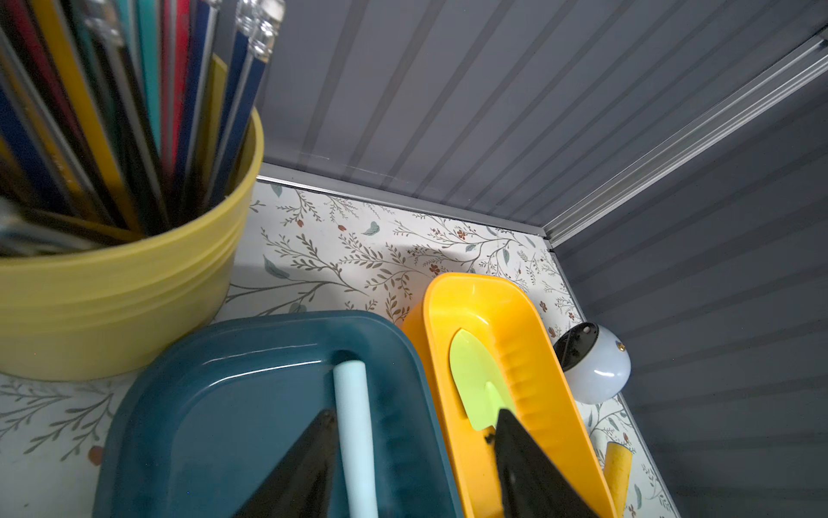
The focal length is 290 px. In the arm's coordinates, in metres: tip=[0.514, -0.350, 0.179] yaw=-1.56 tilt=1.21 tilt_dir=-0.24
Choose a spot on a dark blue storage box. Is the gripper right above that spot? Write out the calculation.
Dark blue storage box: pixel (224, 404)
Spot straight below the gripper: (288, 464)
Offset right in the image ~ -0.049 m
Offset up in the image ~ 0.029 m
Image right, in the arm's axes = (cos(yaw), sin(yaw)) = (cos(-1.56), sin(-1.56)) = (0.011, -1.000)
Image up, in the arm's axes = (-sin(yaw), cos(yaw)) = (1.000, 0.011)
Move = offset right * image right + offset up * image up = -0.049 * (0.011, -1.000) + 0.029 * (1.000, 0.011) = (0.028, 0.049) m
New position = tip + move = (0.514, -0.350) + (0.028, 0.049) = (0.542, -0.301) m
Distance to move = sqrt(0.028**2 + 0.049**2) = 0.056 m
Lined up (within 0.02 m)? 0.056 >= 0.02, so no
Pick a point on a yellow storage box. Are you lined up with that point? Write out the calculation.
Yellow storage box: pixel (447, 292)
Spot straight below the gripper: (288, 464)
Offset right in the image ~ 0.112 m
Offset up in the image ~ 0.141 m
Image right, in the arm's axes = (cos(yaw), sin(yaw)) = (cos(-1.56), sin(-1.56)) = (0.011, -1.000)
Image up, in the arm's axes = (-sin(yaw), cos(yaw)) = (1.000, 0.011)
Move = offset right * image right + offset up * image up = 0.112 * (0.011, -1.000) + 0.141 * (1.000, 0.011) = (0.142, -0.110) m
New position = tip + move = (0.514, -0.350) + (0.142, -0.110) = (0.656, -0.460) m
Distance to move = sqrt(0.142**2 + (-0.110)**2) = 0.180 m
Lined up (within 0.02 m)? 0.180 >= 0.02, so no
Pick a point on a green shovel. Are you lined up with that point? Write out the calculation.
Green shovel: pixel (475, 385)
Spot straight below the gripper: (288, 464)
Offset right in the image ~ 0.163 m
Offset up in the image ~ 0.069 m
Image right, in the arm's axes = (cos(yaw), sin(yaw)) = (cos(-1.56), sin(-1.56)) = (0.011, -1.000)
Image up, in the arm's axes = (-sin(yaw), cos(yaw)) = (1.000, 0.011)
Move = offset right * image right + offset up * image up = 0.163 * (0.011, -1.000) + 0.069 * (1.000, 0.011) = (0.071, -0.162) m
New position = tip + move = (0.514, -0.350) + (0.071, -0.162) = (0.585, -0.512) m
Distance to move = sqrt(0.071**2 + (-0.162)**2) = 0.177 m
Lined up (within 0.02 m)? 0.177 >= 0.02, so no
